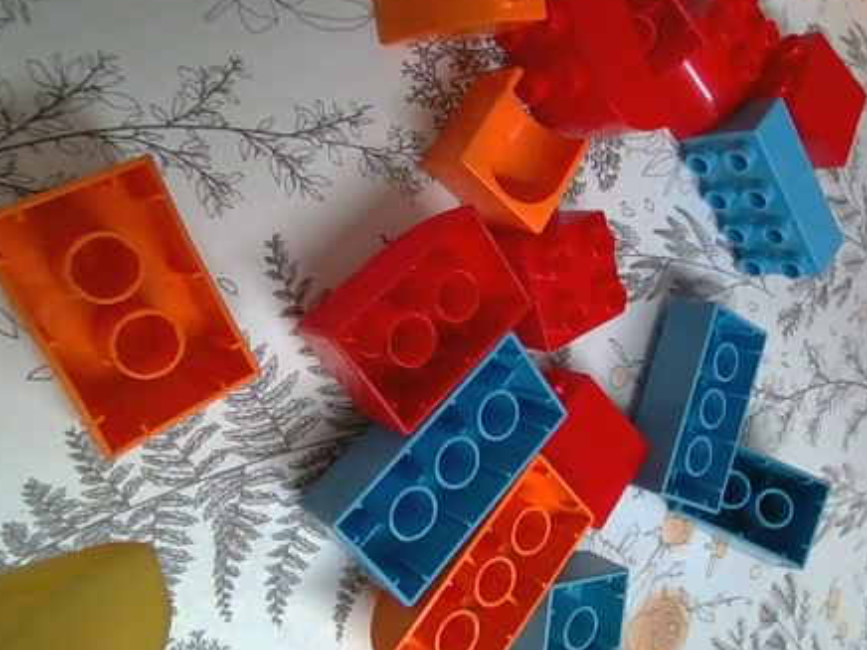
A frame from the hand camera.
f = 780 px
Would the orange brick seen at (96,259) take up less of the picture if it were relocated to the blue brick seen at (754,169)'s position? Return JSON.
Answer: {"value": "yes"}
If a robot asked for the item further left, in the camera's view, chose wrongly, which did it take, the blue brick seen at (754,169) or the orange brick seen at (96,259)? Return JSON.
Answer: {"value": "the blue brick"}
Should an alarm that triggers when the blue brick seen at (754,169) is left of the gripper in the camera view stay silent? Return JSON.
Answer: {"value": "yes"}
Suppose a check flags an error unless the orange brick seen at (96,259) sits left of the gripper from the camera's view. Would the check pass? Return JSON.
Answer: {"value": "yes"}
